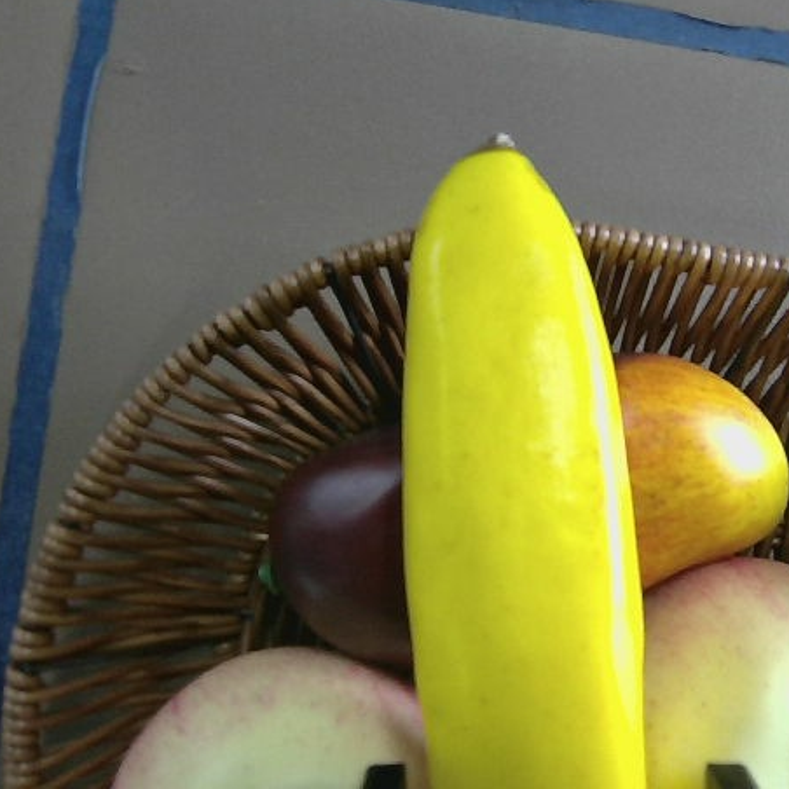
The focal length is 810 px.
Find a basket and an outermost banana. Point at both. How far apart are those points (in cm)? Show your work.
Basket: at (147, 592), depth ~ 19.7 cm
Outermost banana: at (522, 583), depth ~ 12.9 cm
Difference in the image plane ~ 9.0 cm
Depth difference = 19.7 - 12.9 = 6.8 cm
Distance = sqrt(difference in the image plane**2 + depth difference**2) = sqrt(9.0**2 + 6.8**2) = 11.3 cm
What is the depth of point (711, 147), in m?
0.234
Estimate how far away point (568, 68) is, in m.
0.231
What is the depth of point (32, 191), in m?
0.221
